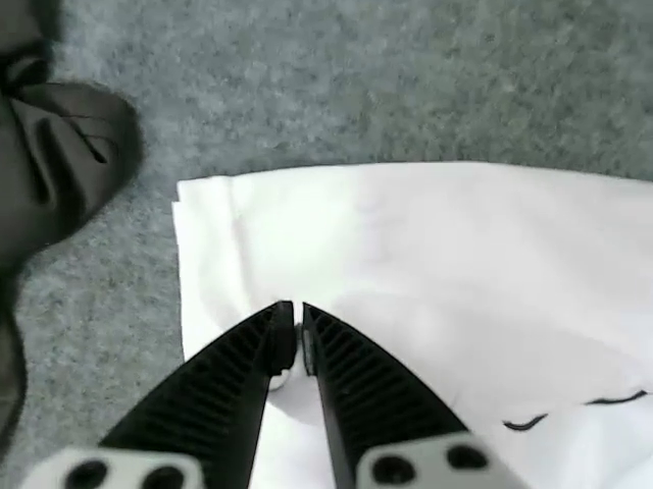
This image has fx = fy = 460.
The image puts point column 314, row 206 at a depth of 17.2 centimeters.
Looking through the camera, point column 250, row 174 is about 17.7 centimeters away.
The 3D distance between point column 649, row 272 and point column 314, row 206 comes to 12.2 centimeters.
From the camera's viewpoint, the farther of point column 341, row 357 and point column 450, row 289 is point column 450, row 289.
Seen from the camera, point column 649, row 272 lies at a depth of 16.6 centimeters.
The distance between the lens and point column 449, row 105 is 17.0 centimeters.
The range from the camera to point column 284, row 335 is 12.2 centimeters.
